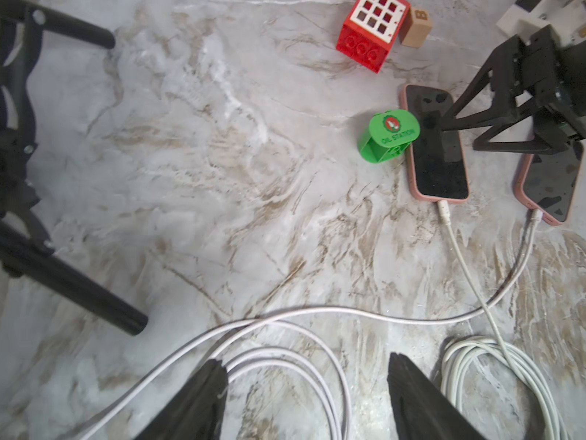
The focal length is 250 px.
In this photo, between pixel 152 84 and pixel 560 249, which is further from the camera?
pixel 560 249

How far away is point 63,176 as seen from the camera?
22.9 cm

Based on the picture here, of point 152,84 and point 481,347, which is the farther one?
point 152,84

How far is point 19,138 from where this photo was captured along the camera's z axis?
0.689 feet

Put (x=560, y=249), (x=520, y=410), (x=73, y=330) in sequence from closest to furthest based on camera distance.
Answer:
(x=73, y=330), (x=520, y=410), (x=560, y=249)

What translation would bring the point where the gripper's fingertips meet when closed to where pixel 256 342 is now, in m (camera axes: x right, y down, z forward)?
(-0.037, 0.045, 0.119)

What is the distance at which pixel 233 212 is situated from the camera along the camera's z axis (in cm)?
24.3

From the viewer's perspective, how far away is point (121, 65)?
27.0 centimetres

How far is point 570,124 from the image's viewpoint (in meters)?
0.211

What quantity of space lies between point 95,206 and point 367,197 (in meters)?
0.258

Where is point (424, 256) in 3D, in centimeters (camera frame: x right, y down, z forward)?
(14.5, 3.9, 26.1)

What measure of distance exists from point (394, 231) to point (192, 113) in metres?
0.243

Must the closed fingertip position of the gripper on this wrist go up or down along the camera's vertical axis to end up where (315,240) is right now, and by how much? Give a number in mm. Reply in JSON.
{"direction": "up", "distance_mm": 33}

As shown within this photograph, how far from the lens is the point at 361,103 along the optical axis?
308 millimetres

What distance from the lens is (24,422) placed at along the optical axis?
17.7 cm

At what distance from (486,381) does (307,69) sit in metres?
0.378

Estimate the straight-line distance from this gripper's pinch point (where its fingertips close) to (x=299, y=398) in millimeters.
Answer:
140

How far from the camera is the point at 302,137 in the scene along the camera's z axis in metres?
0.279

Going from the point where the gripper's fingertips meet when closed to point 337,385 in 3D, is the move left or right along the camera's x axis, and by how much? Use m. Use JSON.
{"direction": "right", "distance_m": 0.034}

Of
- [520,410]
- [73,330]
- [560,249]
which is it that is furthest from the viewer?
[560,249]

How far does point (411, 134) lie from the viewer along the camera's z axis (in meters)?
0.266

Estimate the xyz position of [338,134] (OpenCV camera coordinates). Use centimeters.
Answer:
(5.5, -9.2, 28.9)

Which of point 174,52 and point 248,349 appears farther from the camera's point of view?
point 174,52

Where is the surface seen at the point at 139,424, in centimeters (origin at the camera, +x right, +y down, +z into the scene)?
(-11.2, 14.1, 18.4)

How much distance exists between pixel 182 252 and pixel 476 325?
30.4 centimetres

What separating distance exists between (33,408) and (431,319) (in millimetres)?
331

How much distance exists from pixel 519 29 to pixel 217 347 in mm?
641
